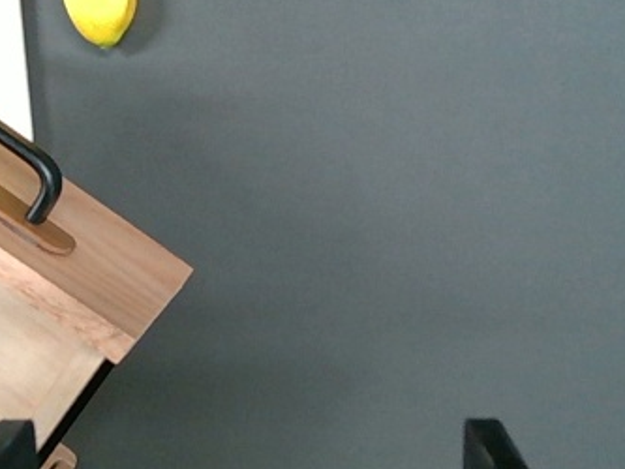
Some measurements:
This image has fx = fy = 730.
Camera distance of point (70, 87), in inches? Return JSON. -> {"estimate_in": 23.7}
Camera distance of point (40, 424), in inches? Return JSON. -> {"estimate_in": 13.8}
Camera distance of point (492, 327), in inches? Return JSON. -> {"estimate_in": 25.3}
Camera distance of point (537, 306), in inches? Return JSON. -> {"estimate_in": 25.1}
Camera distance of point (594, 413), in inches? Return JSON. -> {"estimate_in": 26.0}
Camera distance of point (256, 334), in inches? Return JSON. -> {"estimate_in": 25.5}
